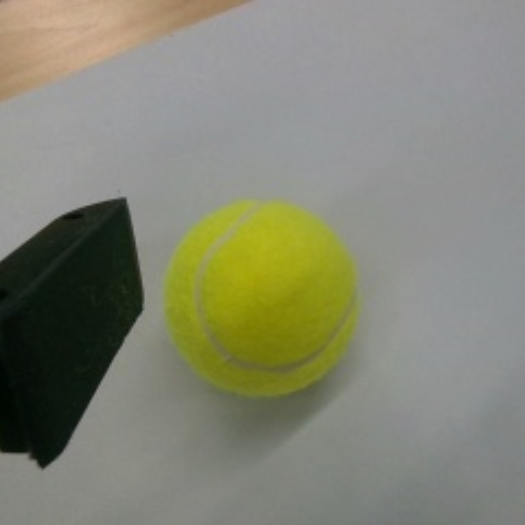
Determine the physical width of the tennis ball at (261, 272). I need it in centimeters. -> About 6.1 centimeters.
